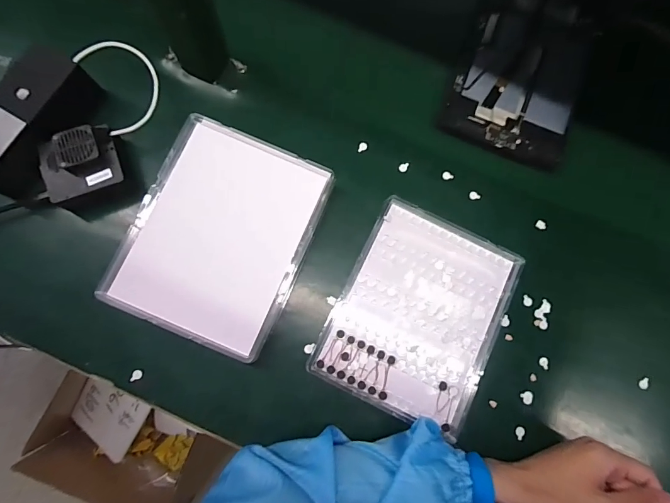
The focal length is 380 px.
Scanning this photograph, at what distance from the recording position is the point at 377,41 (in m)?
0.479

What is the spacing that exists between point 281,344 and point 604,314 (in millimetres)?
368

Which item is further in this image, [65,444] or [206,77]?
[65,444]

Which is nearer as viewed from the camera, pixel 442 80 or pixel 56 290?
pixel 56 290

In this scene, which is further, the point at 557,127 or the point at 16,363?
the point at 16,363

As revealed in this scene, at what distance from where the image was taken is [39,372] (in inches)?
44.71

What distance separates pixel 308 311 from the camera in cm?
41.6

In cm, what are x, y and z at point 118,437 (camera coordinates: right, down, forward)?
(-43.9, 37.8, 76.9)

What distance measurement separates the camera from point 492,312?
414 millimetres

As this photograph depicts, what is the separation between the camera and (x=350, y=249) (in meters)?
0.422

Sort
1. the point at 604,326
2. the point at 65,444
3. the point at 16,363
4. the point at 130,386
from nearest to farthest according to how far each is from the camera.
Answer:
the point at 130,386 < the point at 604,326 < the point at 65,444 < the point at 16,363

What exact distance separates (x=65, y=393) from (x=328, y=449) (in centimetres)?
67.8

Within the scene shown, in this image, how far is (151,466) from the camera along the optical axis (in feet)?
2.609

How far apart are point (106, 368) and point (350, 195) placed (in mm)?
314

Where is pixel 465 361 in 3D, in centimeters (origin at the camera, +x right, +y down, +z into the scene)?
(13.8, 11.7, 40.2)

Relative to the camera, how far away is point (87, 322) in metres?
0.400

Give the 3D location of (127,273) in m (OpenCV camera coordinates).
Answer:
(-0.211, 0.022, 0.384)

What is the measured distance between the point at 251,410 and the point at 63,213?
295 millimetres

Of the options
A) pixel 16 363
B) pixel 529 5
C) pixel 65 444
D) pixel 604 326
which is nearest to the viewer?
pixel 604 326

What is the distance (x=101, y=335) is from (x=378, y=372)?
11.62 inches

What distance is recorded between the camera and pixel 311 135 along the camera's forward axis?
17.47 inches

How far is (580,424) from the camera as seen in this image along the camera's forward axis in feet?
1.314

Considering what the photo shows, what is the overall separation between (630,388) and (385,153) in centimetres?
37.8
